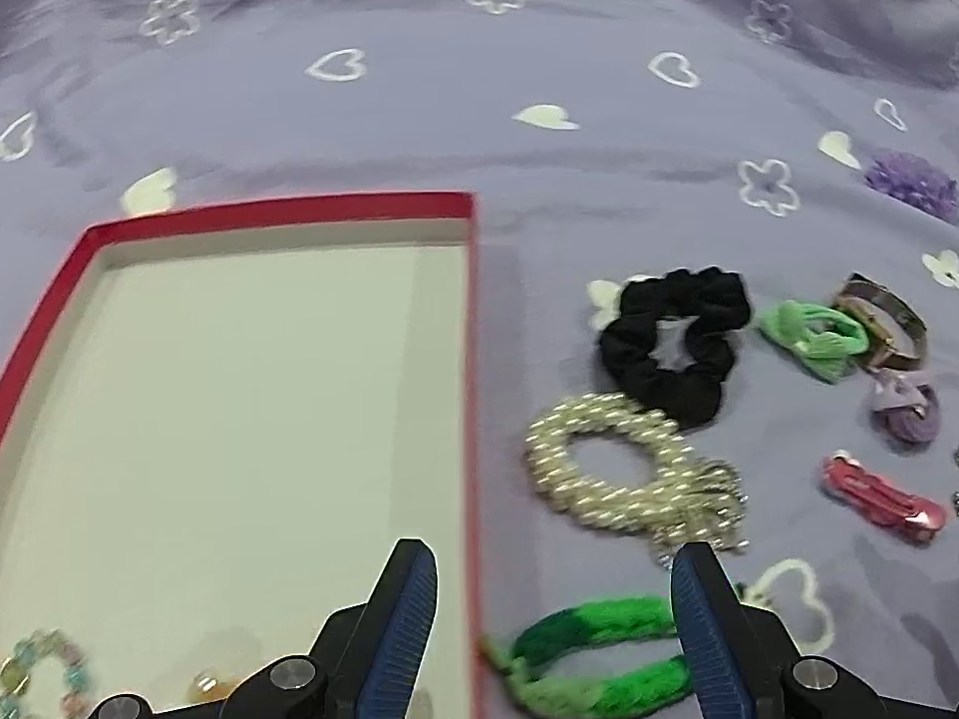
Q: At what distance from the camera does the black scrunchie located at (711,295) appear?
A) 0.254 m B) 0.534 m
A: A
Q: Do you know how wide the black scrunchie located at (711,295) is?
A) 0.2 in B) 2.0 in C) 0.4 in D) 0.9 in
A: B
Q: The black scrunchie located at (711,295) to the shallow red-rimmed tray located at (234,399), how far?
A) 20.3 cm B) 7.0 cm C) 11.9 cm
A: A
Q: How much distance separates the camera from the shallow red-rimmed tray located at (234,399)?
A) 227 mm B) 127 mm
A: A
